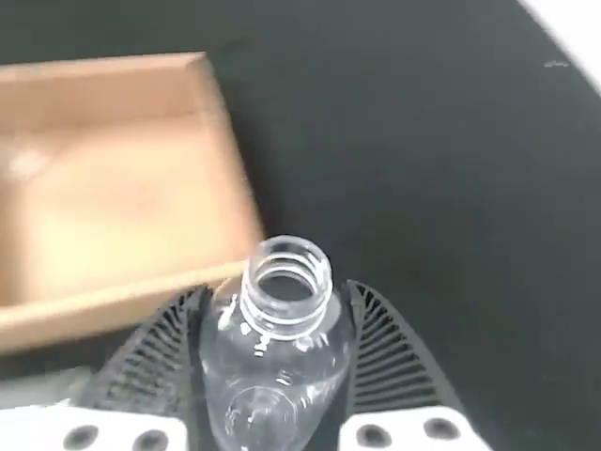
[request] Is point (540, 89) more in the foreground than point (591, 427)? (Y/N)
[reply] N
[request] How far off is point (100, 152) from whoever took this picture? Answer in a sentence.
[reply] In camera coordinates, point (100, 152) has a depth of 27.2 cm.
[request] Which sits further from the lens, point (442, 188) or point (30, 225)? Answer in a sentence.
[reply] Depth comparison of point (30, 225) and point (442, 188): the farther is point (442, 188).
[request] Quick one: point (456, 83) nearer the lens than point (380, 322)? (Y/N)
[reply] N
